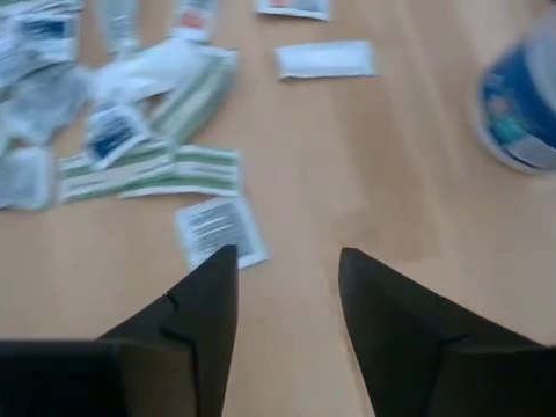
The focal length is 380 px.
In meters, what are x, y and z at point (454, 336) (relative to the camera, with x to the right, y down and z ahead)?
(0.028, 0.020, 0.062)

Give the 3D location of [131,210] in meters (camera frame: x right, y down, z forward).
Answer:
(-0.105, 0.001, 0.264)

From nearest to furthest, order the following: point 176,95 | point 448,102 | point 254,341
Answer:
1. point 254,341
2. point 176,95
3. point 448,102

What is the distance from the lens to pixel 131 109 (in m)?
0.275

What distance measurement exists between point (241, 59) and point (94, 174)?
0.484ft

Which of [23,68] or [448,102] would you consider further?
[448,102]

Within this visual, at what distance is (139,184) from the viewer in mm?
266

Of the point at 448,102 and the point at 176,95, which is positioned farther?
the point at 448,102

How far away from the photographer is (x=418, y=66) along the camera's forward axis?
1.090 ft

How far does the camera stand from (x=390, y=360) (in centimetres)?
7.7

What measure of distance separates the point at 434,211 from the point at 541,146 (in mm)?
84

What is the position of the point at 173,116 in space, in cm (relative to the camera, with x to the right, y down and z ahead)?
(-7.9, -6.9, 28.1)

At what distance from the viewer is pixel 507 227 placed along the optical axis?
30.8 cm

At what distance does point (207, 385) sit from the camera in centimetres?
7.0

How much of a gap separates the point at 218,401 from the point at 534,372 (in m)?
0.060

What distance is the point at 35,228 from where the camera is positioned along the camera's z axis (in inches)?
9.91

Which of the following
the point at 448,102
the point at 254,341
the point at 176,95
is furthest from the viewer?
the point at 448,102

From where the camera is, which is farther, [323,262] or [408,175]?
[408,175]

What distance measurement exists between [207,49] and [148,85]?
0.183 feet

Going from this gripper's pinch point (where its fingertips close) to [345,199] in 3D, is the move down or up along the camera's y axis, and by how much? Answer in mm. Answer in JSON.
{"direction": "up", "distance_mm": 25}

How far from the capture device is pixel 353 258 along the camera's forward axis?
3.90 inches

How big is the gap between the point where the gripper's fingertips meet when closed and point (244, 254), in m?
0.162

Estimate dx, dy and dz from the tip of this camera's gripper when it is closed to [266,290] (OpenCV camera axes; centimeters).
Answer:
(-1.2, 3.9, 15.7)

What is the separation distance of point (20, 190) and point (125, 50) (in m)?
0.134

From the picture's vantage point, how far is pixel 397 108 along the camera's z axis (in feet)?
1.045

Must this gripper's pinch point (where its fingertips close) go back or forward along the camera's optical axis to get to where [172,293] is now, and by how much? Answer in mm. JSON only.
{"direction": "back", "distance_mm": 35}

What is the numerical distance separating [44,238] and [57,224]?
0.49 inches
